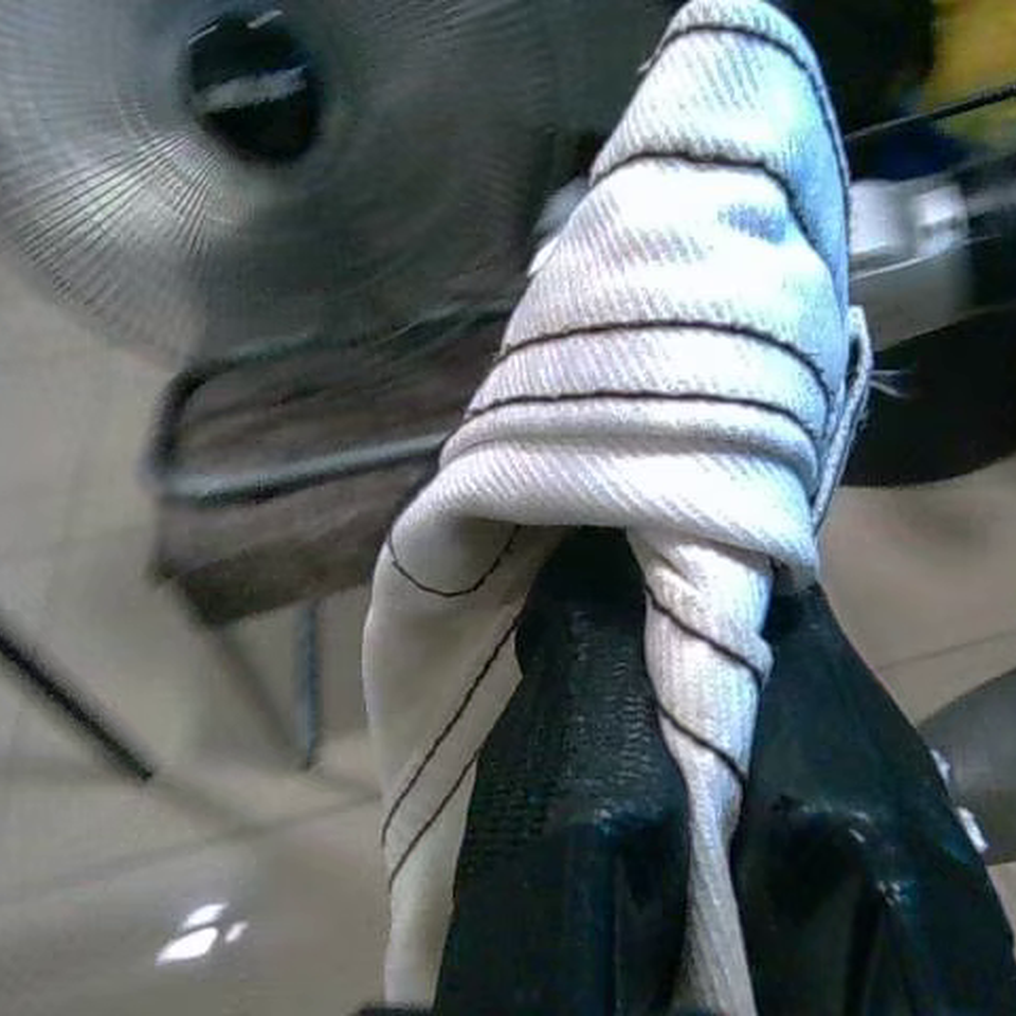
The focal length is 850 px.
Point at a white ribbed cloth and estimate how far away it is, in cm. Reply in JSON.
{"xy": [672, 390], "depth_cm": 6.6}
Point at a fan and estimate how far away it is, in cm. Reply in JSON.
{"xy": [225, 174], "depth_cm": 66.0}
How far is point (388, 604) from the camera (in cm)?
9.8
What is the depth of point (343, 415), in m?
0.866
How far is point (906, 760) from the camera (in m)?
0.062
